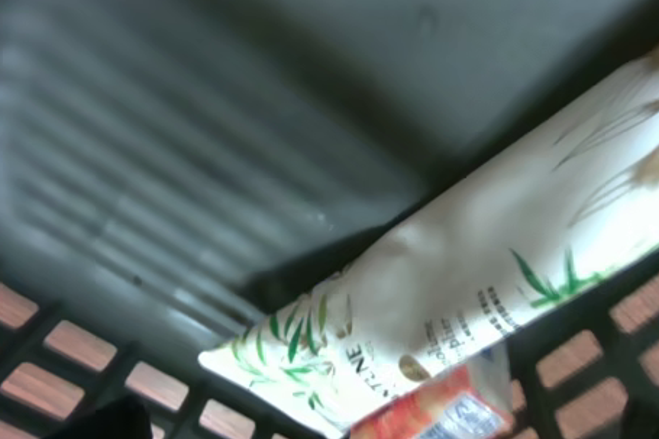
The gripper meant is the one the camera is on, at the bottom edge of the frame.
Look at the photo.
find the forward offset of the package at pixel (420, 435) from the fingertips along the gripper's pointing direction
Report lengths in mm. 51 millimetres
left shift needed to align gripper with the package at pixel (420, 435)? no
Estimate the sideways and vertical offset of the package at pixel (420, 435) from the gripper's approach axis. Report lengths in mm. 16 millimetres to the right / 59 millimetres down
